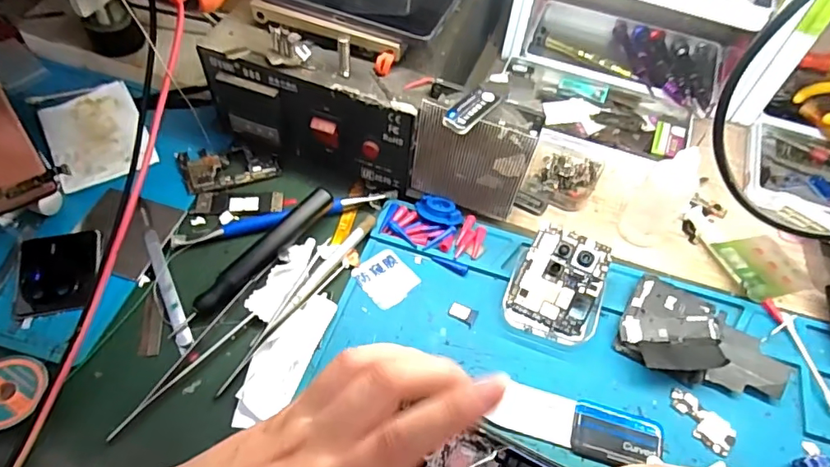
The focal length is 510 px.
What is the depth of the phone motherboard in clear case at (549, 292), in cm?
35.3
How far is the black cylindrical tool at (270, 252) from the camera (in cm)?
35.6
